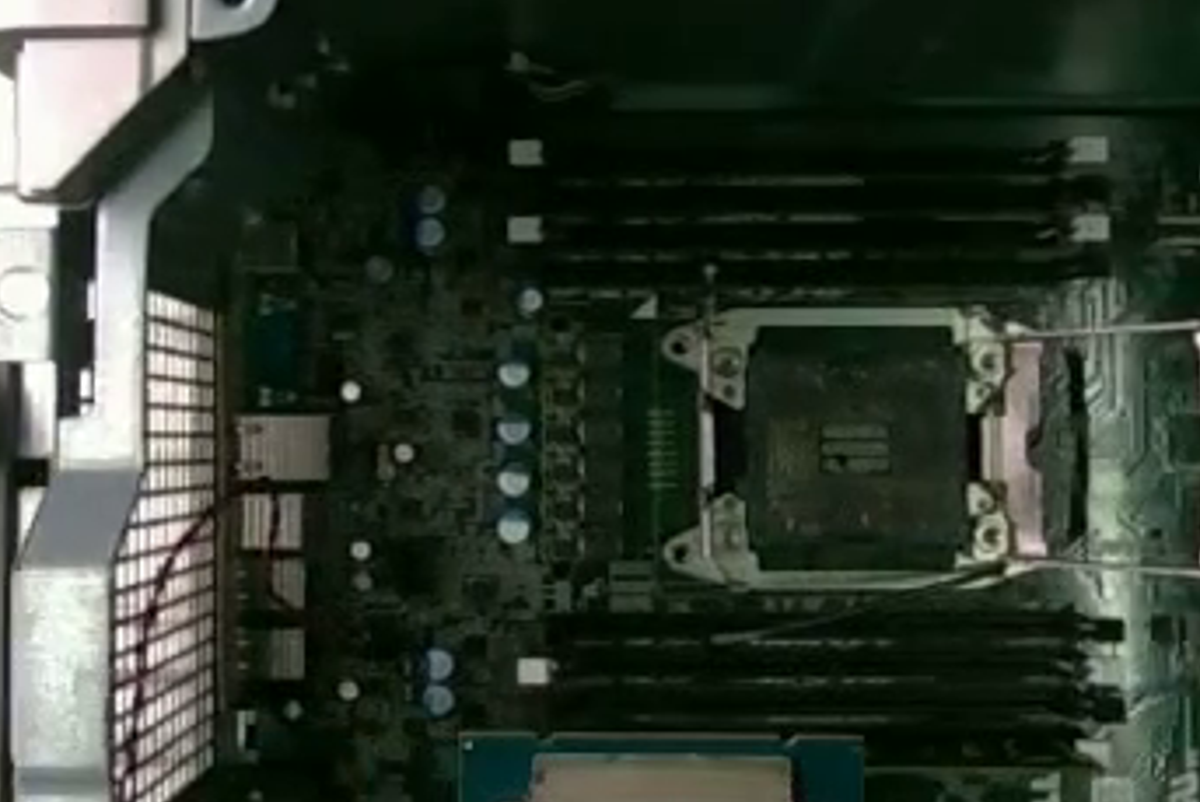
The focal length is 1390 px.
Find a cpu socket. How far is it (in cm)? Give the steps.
Location: (858, 429)
Edges: (703, 450), (1028, 445)
Apparent size = √((1028 - 703)² + (450 - 445)²) = 325 px
True size ≈ 8.6 cm
Distance = focal length × true size / apparent size = 1390 × 8.6 / 325 = 36.8 cm
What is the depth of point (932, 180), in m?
0.376
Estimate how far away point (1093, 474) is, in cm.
37.4
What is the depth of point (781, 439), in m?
0.373
